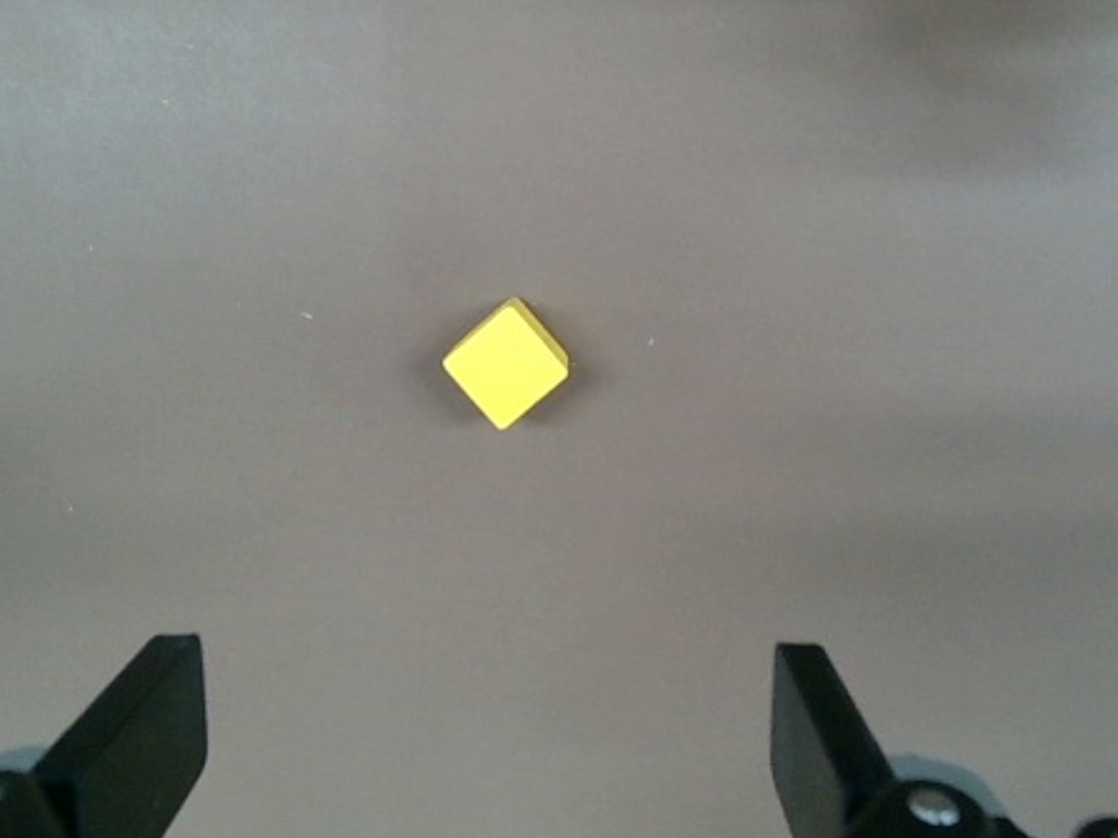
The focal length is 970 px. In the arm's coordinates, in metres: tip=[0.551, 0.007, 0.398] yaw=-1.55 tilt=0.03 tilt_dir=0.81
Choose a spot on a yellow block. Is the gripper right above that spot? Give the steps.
Yellow block: at (508, 361)
Spot straight below the gripper: (550, 365)
Gap right in the picture ≈ -0.022 m
Gap up in the picture ≈ 0.002 m
Picture right, in the arm's axes = (cos(yaw), sin(yaw)) = (cos(-1.55), sin(-1.55)) = (0.021, -1.000)
Picture up, in the arm's axes = (-sin(yaw), cos(yaw)) = (1.000, 0.021)
Move = gap right × picture right + gap up × picture up = -0.022 × (0.021, -1.000) + 0.002 × (1.000, 0.021) = (0.002, 0.022) m
Target = tip + move = (0.551, 0.007) + (0.002, 0.022) = (0.553, 0.029) m
Length of the move = √(0.002² + 0.022²) = 0.022 m
Lined up (within 0.02 m)? 0.022 ≥ 0.02, so no
